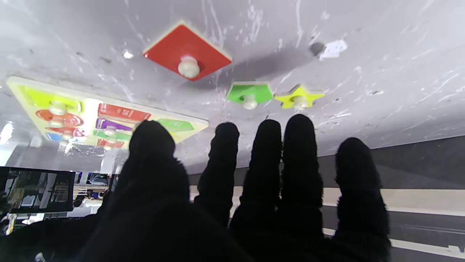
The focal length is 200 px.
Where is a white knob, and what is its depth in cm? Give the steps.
Location: (187, 67)
Endpoints: (179, 63), (199, 71)
Apparent size = sqrt((199 - 179)**2 + (71 - 63)**2) = 22 px
Actual size ~ 1.3 cm
Distance from the camera = focal length * actual size / apparent size = 200 * 1.3 / 22 = 11.8 cm
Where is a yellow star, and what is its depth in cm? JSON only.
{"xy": [299, 98], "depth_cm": 18.3}
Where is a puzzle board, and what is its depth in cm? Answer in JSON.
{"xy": [96, 114], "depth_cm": 22.1}
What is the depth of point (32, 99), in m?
0.18
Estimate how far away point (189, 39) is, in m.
0.12
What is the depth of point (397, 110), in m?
0.22
